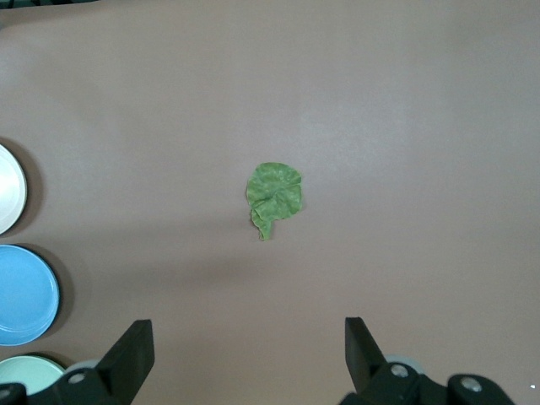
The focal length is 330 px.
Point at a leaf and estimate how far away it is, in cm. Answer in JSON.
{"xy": [274, 190], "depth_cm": 61.8}
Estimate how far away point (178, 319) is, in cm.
64.4
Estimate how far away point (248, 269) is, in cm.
63.3
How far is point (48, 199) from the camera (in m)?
0.63
